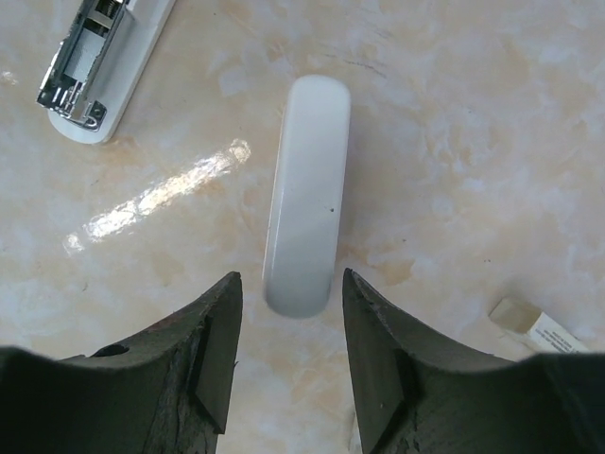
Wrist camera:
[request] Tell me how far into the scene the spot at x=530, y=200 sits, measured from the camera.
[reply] ~211 millimeters.
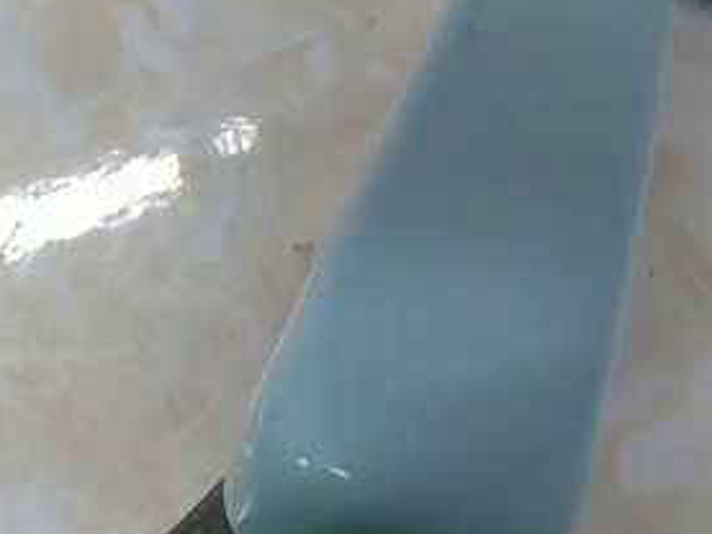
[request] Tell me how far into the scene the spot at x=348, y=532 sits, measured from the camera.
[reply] ~76 millimeters.
